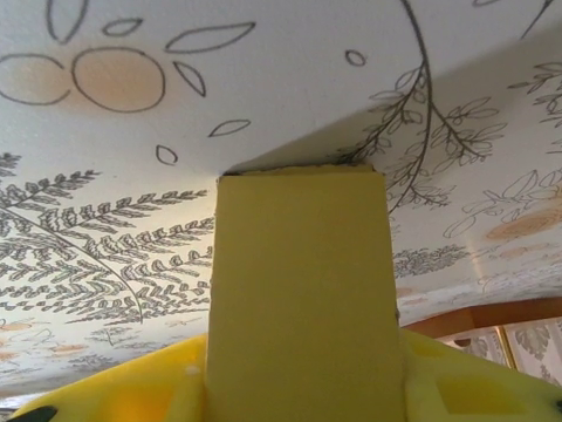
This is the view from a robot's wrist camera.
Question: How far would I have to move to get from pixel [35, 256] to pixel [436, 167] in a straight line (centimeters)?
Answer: About 9.4 centimeters.

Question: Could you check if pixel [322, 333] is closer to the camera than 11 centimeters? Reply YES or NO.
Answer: YES.

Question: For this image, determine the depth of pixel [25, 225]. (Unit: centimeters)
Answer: About 9.2 centimeters.

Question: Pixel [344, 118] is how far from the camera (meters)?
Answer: About 0.072 meters.

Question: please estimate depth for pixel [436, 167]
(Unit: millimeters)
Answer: About 96 millimeters.

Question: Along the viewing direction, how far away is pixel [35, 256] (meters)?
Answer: About 0.109 meters.

